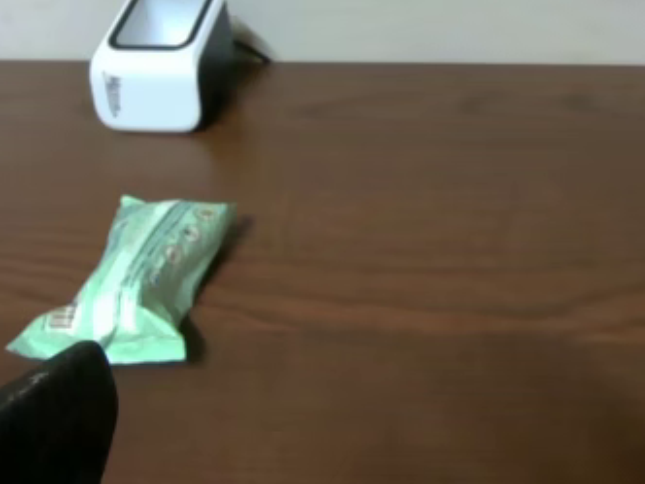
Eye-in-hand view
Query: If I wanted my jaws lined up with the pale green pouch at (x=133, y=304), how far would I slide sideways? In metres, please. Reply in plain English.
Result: 0.130 m to the left, approximately.
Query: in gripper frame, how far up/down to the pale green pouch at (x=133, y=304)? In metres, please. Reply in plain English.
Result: You'd move 0.108 m down.
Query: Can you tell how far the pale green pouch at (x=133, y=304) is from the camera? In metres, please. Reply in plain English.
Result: Maybe 0.284 m.
